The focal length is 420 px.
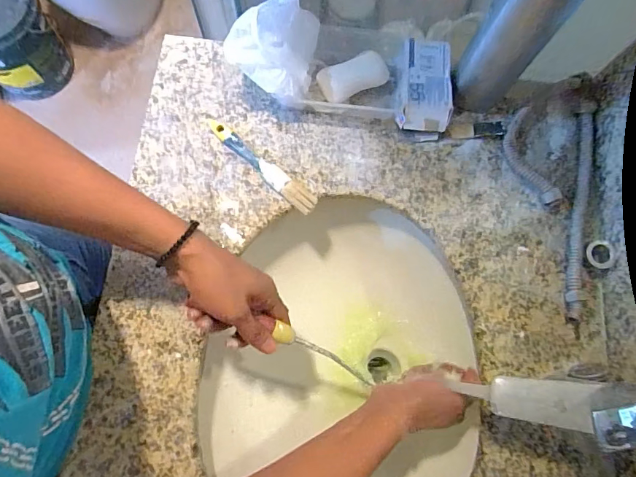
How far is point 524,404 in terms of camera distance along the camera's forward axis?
1.214ft

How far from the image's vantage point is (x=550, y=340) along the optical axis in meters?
0.488

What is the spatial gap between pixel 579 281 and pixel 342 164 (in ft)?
1.045

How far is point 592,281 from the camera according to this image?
1.663 feet

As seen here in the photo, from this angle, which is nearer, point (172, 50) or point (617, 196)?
point (617, 196)

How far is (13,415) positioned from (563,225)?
57.8cm

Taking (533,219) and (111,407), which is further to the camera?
(533,219)

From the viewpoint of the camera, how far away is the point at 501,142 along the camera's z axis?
0.545m

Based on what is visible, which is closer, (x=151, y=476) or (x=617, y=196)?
(x=151, y=476)

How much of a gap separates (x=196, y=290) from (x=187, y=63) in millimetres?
345

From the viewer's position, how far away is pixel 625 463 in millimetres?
432

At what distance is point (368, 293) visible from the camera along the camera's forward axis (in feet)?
2.023

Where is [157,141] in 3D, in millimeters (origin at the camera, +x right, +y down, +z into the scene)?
(-206, -124, 535)

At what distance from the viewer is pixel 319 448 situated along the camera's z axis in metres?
0.419

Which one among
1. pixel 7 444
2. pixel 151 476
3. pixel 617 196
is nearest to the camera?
pixel 7 444

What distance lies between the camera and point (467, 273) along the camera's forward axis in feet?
1.663

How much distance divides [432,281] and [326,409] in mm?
237

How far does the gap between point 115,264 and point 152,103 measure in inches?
8.56

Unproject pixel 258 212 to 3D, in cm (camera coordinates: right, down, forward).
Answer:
(-7.4, -3.2, 51.8)

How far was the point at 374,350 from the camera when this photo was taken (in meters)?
0.619

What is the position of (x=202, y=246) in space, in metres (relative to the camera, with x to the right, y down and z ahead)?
(-0.105, 0.008, 0.379)

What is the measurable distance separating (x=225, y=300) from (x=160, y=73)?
0.350 m

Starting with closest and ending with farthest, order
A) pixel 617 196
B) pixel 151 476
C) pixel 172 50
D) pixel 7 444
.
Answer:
pixel 7 444 < pixel 151 476 < pixel 617 196 < pixel 172 50
